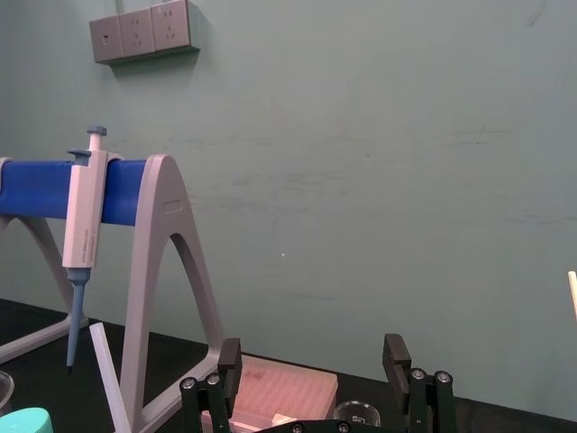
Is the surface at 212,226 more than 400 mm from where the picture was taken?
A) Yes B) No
A

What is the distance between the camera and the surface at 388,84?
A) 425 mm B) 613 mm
B

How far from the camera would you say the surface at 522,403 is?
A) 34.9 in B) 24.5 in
B

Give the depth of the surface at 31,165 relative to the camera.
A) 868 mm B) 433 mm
B

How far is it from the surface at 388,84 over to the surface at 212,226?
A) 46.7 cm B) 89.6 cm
A

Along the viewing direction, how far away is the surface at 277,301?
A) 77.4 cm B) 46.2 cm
A

